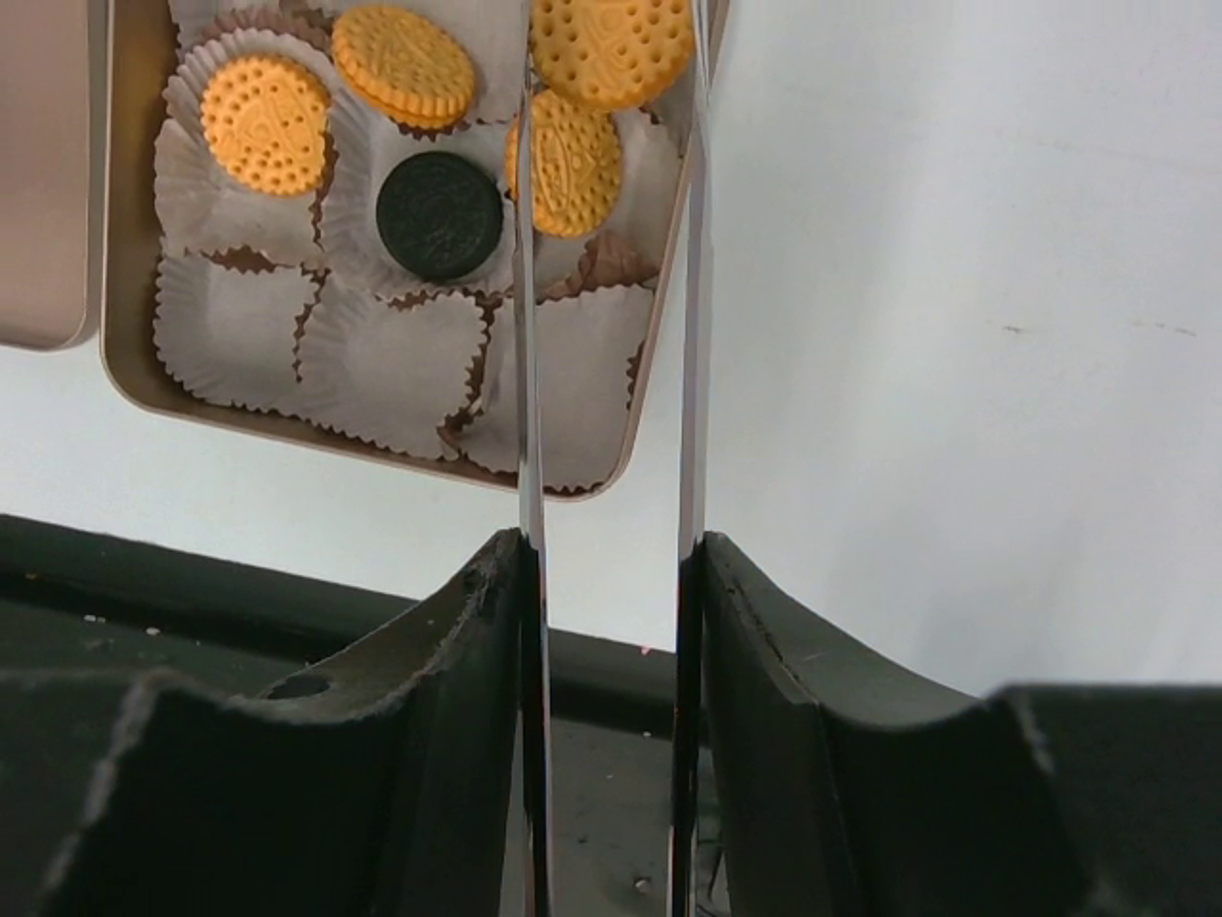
(1) Claim one: the orange flower cookie at pixel <264, 104> sits left of the round orange cookie at pixel <608, 56>. Claim two: the orange flower cookie at pixel <264, 104> sits right of the round orange cookie at pixel <608, 56>. Which claim is true, the second claim or the first claim?
Solution: The first claim.
(2) If the picture were mirrored horizontally, on which side of the orange flower cookie at pixel <264, 104> would the round orange cookie at pixel <608, 56> show up, left or right?
Solution: Left.
